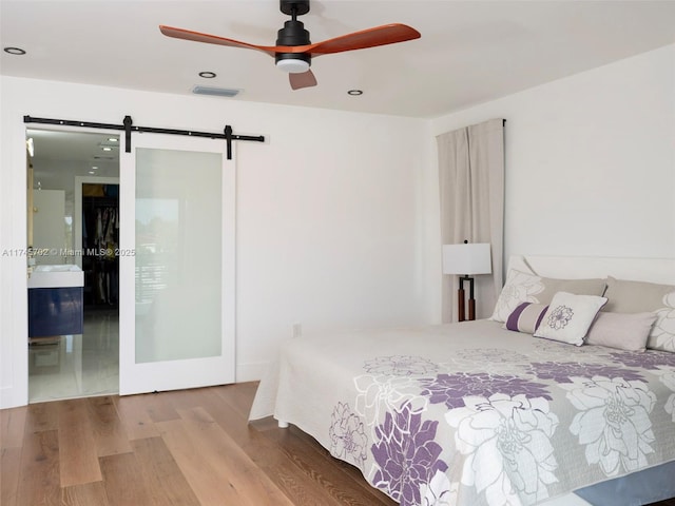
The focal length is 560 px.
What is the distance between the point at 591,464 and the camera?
7.21 ft

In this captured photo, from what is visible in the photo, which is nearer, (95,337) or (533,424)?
(533,424)

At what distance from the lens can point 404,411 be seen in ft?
7.45

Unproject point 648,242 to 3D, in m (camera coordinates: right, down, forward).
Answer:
(1.99, -0.06, 3.59)

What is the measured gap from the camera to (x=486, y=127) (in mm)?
4750

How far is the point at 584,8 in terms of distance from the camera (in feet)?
9.55

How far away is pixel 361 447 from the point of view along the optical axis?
2568 mm

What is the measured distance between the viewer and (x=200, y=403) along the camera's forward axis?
4152mm

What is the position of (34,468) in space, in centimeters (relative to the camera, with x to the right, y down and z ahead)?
(-159, 113, 293)

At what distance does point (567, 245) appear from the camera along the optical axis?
416cm

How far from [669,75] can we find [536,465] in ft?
8.82

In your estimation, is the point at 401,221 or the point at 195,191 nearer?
the point at 195,191

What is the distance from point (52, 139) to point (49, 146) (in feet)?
1.57

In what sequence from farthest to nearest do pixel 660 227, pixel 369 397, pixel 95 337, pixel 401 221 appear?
pixel 95 337
pixel 401 221
pixel 660 227
pixel 369 397

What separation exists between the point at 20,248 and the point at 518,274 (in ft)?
12.0

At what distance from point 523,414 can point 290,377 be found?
1.61m

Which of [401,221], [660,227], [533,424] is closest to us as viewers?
[533,424]

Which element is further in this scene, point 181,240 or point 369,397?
point 181,240

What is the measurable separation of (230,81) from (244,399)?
2.40 m

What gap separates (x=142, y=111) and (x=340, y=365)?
9.11ft

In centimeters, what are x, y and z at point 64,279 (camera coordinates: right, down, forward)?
(-266, 26, 545)

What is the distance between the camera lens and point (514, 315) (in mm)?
3770

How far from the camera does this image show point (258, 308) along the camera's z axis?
16.0 ft
